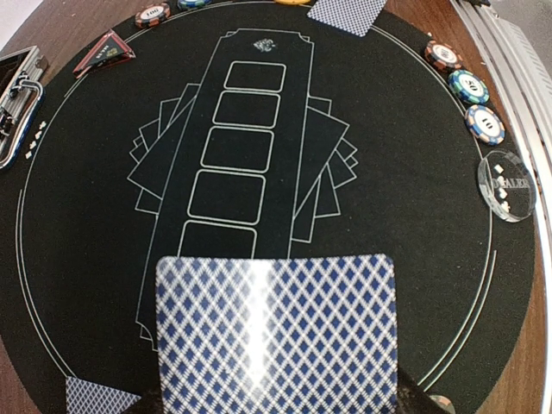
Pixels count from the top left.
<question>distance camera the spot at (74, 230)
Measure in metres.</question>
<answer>0.170 m.</answer>
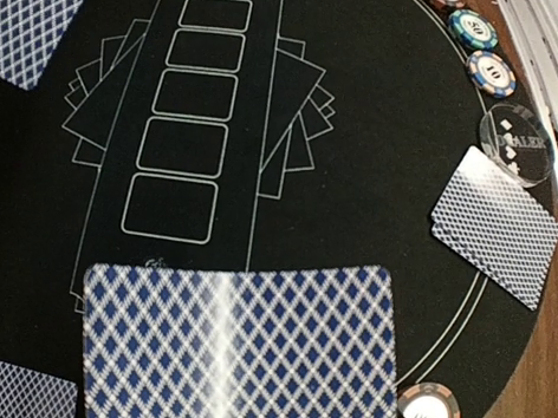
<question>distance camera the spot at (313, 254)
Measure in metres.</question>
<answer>0.197 m.</answer>
